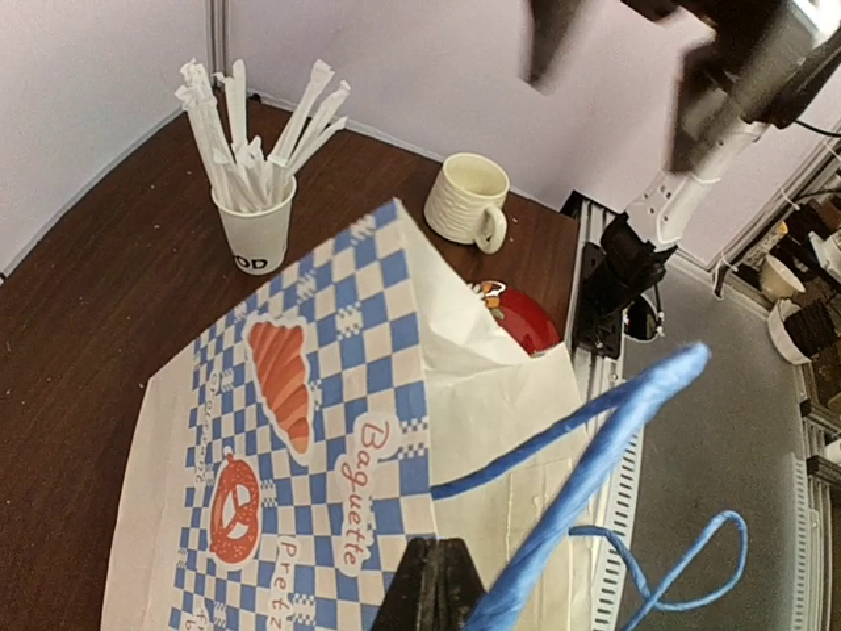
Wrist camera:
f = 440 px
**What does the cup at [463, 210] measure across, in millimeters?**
91

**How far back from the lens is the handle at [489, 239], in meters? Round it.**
0.56

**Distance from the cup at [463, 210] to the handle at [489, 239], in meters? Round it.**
0.05

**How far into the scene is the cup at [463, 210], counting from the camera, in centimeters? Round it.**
54

